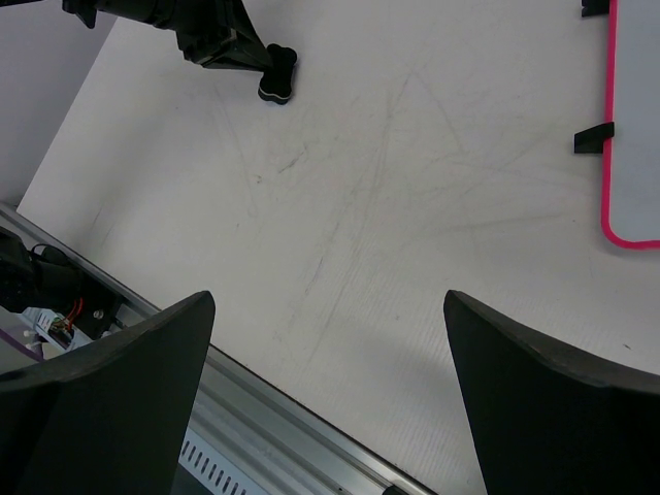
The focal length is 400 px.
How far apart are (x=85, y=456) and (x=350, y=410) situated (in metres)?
0.345

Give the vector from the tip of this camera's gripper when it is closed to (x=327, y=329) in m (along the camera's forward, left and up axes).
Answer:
(0.272, 0.003, -0.062)

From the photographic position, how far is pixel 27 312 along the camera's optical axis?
0.616m

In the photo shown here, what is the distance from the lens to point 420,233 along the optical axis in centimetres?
40.6

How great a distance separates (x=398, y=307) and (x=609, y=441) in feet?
1.109

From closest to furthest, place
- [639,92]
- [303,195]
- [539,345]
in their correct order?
[539,345] → [639,92] → [303,195]

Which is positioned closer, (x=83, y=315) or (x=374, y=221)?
(x=374, y=221)

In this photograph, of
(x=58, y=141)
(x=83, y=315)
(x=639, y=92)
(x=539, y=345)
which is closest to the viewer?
(x=539, y=345)

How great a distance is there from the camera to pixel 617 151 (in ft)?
1.063

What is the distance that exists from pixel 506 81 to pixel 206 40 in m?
0.315

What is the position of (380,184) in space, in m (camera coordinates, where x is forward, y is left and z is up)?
(0.437, -0.053, 0.075)

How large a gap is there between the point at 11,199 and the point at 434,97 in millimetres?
777

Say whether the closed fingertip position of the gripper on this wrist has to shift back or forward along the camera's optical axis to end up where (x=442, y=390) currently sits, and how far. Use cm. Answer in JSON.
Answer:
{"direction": "forward", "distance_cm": 21.4}

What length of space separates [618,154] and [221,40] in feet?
1.263

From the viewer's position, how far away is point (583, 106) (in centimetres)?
37.3

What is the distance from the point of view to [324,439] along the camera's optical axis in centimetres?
39.3

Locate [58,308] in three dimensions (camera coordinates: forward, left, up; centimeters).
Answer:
(54.4, 37.3, -7.6)

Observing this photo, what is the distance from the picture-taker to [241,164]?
520 mm

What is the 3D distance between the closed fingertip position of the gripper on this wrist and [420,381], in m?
0.260

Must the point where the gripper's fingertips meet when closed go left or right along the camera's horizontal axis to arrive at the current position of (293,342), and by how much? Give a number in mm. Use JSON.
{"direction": "left", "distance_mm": 39}

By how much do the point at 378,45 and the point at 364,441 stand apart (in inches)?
17.30

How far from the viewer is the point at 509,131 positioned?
1.294ft

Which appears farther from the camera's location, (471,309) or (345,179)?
(345,179)

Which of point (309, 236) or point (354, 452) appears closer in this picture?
point (354, 452)

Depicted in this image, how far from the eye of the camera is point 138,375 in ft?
0.307

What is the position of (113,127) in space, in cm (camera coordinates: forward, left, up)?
(64.6, 35.2, 20.3)

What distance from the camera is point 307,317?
43.3 cm
